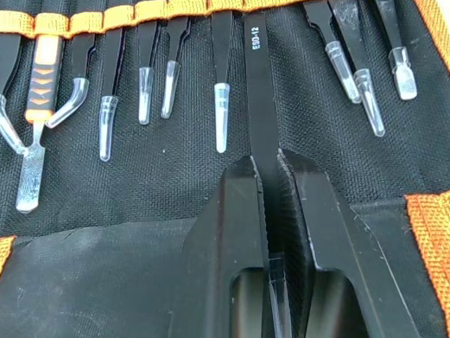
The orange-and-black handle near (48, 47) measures 1.1 centimeters across.
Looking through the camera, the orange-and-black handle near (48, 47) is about 14.3 centimeters away.
